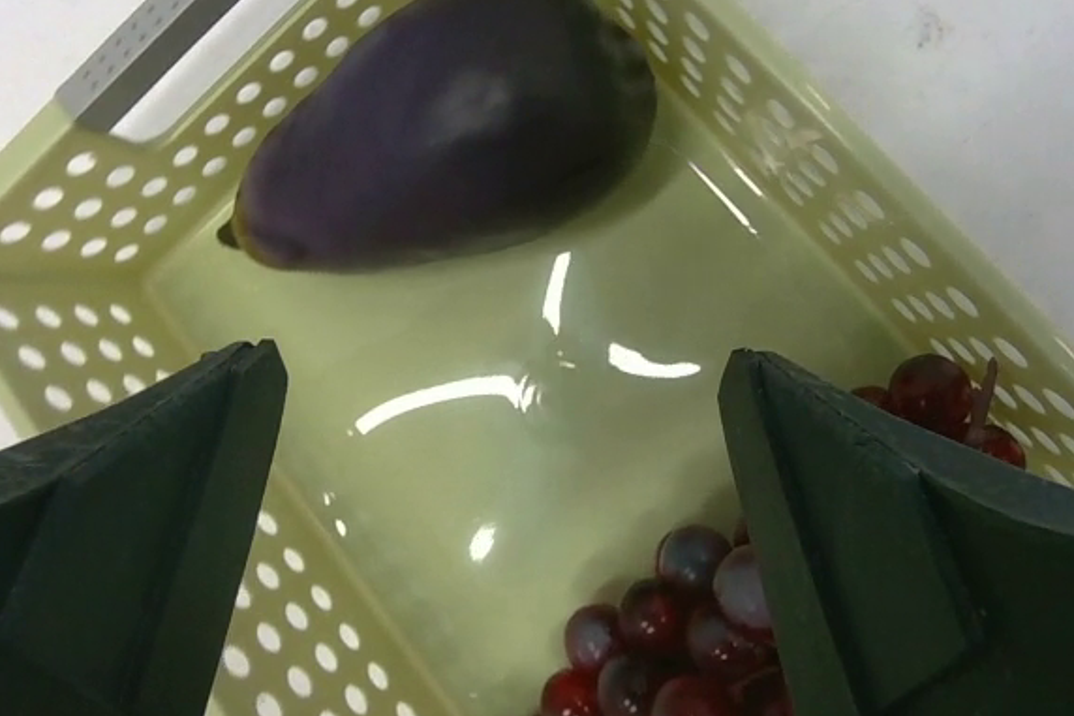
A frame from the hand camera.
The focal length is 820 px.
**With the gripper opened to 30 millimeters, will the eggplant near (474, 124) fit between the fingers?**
No.

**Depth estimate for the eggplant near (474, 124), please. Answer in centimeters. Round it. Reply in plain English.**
Measured from the camera, the eggplant near (474, 124) is 21 centimeters away.

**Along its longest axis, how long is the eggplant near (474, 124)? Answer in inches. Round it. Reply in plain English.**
From one end to the other, the eggplant near (474, 124) is roughly 4 inches.

